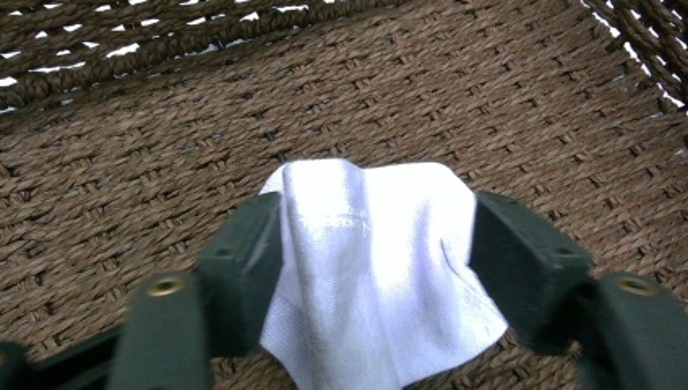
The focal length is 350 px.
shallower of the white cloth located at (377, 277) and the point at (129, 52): the white cloth located at (377, 277)
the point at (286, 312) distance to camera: 11 cm
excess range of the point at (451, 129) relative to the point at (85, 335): 4 cm
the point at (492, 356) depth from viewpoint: 13 cm
